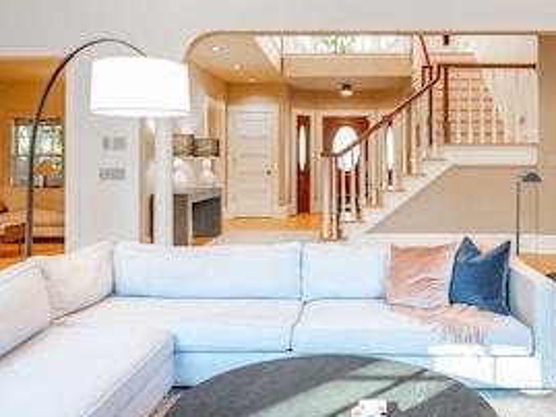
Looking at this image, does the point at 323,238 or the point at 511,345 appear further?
the point at 323,238

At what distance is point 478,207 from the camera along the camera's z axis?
22.7ft

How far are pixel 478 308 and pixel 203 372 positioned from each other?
1.54 meters

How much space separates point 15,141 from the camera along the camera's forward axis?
31.3 feet

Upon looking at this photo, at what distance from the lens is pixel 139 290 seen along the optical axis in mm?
3646

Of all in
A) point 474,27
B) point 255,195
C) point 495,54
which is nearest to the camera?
point 474,27

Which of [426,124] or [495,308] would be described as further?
[426,124]

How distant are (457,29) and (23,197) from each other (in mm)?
6735

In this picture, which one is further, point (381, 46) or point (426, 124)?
point (381, 46)

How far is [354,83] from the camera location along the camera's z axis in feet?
33.4

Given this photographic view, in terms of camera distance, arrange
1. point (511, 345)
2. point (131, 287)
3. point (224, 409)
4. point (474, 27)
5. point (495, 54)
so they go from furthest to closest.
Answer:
point (495, 54) > point (474, 27) > point (131, 287) > point (511, 345) > point (224, 409)

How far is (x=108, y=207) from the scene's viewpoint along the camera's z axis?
219 inches

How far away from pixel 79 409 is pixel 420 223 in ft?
18.3

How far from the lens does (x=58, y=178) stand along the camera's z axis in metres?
9.41

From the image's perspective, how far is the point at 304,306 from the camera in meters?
3.45

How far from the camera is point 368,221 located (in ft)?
22.6

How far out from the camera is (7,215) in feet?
27.6

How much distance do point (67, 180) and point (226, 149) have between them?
5.25 m

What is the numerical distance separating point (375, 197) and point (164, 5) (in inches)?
127

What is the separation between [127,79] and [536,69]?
551 centimetres

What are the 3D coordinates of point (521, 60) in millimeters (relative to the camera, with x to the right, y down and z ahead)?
(3396, -2050, 7621)

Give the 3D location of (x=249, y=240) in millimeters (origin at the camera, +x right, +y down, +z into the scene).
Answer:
(-337, 404, 7568)

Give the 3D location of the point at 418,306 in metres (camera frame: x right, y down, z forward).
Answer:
(0.82, 0.56, 3.26)
